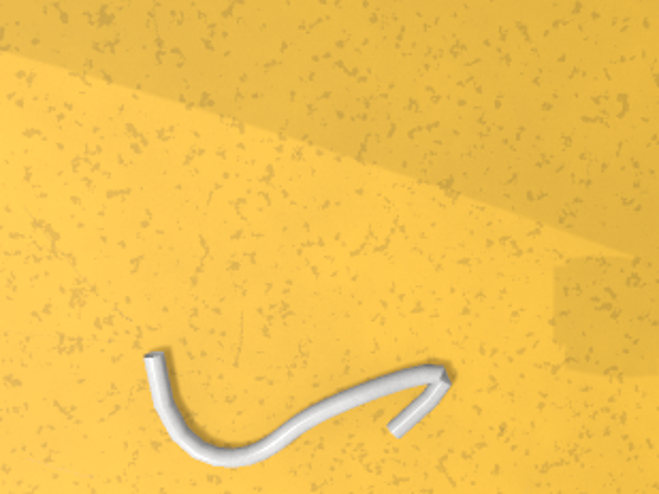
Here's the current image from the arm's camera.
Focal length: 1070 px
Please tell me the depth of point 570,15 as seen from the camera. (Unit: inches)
About 13.1 inches

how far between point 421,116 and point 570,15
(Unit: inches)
About 2.2 inches

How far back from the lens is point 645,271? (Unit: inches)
About 13.8 inches

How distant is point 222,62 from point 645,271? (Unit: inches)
About 6.0 inches

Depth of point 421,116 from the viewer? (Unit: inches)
About 13.4 inches

